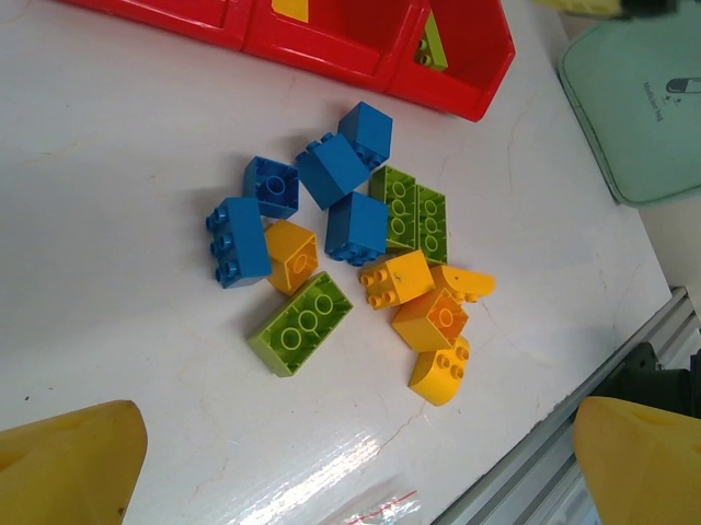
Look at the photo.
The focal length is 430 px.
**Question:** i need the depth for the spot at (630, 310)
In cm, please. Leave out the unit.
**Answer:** 56.5

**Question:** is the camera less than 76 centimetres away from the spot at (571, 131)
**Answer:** yes

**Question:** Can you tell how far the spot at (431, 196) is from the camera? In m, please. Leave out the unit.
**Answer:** 0.366

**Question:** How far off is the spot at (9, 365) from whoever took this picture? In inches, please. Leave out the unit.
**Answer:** 7.7

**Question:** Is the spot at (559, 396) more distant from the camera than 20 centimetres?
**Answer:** yes

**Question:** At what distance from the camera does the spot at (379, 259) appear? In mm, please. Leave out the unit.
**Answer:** 335

